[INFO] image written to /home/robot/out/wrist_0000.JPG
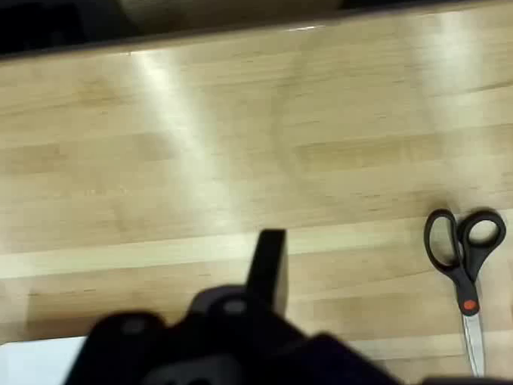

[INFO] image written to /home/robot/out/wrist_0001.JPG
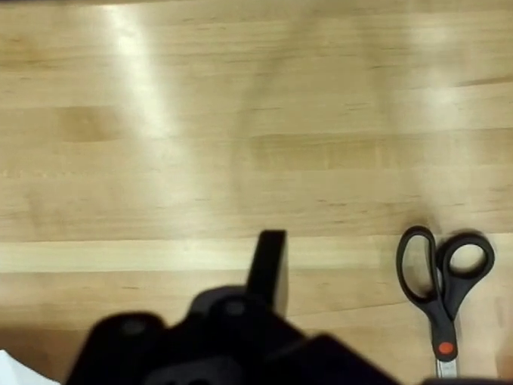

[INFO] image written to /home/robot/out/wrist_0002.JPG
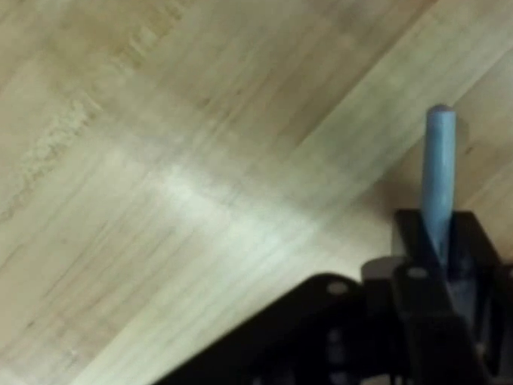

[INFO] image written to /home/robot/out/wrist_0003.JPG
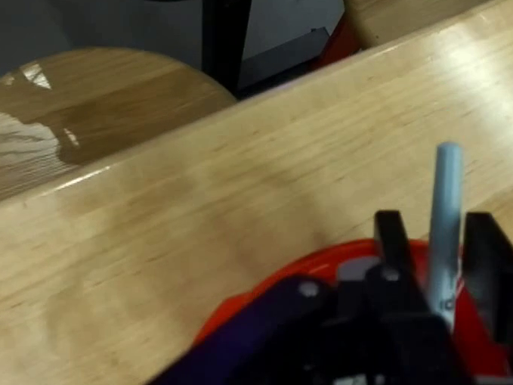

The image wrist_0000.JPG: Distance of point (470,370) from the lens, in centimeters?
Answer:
Looks like 53.5 centimetres.
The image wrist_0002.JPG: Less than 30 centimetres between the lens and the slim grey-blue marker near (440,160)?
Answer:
yes
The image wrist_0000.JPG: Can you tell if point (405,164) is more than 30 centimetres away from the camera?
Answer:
yes
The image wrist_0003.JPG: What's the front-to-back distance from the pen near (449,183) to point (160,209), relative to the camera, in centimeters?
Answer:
Depth difference is 9.4 centimetres.
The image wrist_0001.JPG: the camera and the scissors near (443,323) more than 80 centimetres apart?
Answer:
no
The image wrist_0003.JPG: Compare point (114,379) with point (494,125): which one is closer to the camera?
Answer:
That would be point (114,379).
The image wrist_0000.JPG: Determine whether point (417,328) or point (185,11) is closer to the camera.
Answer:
Point (417,328) is closest.
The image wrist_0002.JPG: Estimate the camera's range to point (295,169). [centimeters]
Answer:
The camera is 18.5 centimetres from point (295,169).
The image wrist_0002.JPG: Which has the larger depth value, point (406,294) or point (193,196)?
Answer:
It would be point (193,196).
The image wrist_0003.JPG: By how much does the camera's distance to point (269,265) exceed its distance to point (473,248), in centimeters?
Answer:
by 10.6 centimetres
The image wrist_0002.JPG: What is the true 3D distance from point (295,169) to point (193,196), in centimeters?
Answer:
Somewhere around 3.6 centimetres.
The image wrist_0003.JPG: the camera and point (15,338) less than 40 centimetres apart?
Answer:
yes
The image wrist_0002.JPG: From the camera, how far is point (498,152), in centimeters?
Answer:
Roughly 17.4 centimetres from the viewpoint.
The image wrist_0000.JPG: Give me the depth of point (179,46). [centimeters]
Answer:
Approximately 45.2 centimetres.
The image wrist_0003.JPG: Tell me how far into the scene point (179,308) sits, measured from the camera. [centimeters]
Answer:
About 25.3 centimetres from the camera.
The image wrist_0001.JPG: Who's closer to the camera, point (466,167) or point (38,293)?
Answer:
It looks like point (466,167) is nearer.
